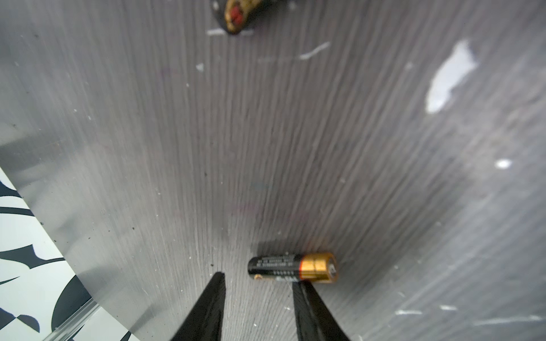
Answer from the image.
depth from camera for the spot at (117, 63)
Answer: 8.6cm
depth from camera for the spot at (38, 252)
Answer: 44.5cm
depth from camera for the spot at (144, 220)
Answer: 15.0cm
